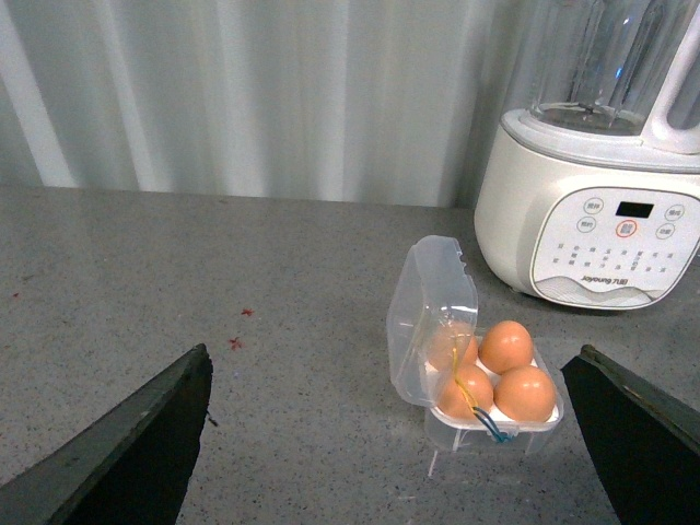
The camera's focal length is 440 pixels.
What's the camera depth reading for the box located at column 435, row 290 in cm? -> roughly 26.4 centimeters
left or right to line up w/ the box located at column 435, row 290? -> right
